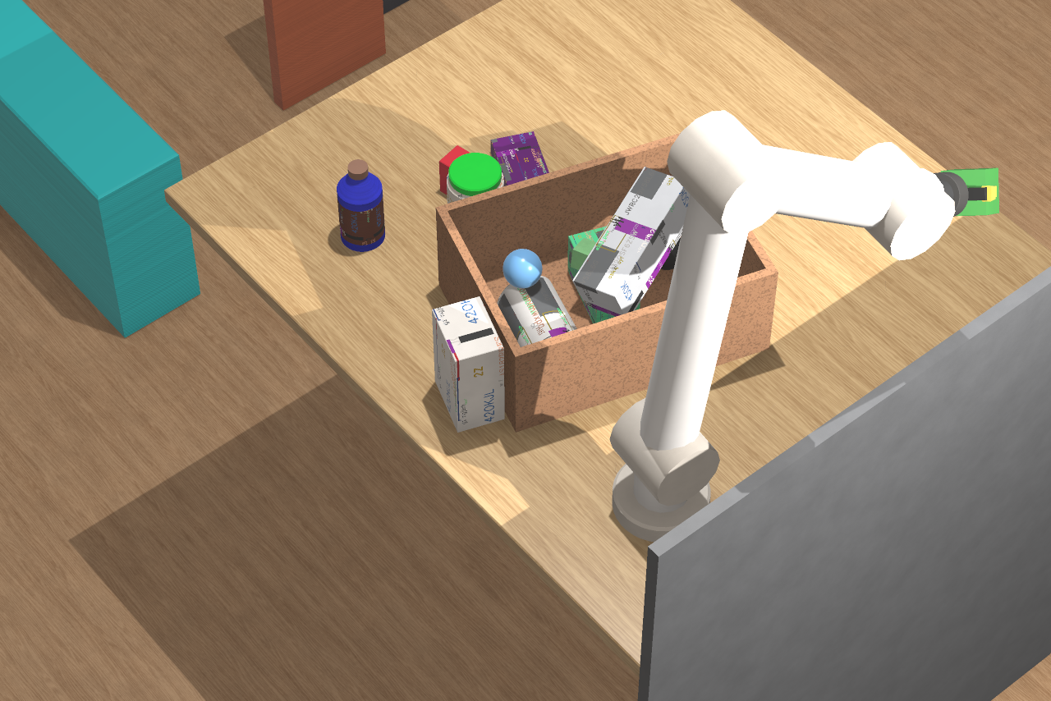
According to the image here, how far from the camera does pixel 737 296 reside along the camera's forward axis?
3.510m

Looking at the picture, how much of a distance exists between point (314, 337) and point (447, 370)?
26.0cm

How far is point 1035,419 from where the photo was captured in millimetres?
3605

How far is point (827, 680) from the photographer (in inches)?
145.96

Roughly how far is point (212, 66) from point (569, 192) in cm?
183.6

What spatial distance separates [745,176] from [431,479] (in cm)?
179.5

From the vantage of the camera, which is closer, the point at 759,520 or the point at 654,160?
the point at 759,520

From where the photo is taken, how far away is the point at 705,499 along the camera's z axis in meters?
3.423

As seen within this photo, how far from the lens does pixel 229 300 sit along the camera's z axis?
4886 mm

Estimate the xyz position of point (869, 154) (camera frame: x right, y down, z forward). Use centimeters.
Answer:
(43.1, -24.6, 313.2)

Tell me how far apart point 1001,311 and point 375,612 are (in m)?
1.534

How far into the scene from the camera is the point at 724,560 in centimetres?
318.2

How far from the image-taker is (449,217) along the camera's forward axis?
140.57 inches

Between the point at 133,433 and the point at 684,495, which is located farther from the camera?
the point at 133,433

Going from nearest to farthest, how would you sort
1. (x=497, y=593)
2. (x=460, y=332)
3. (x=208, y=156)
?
(x=460, y=332) < (x=497, y=593) < (x=208, y=156)

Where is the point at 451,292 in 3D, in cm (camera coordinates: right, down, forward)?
(-10.9, -8.5, 365.5)

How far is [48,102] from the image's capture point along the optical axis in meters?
4.669
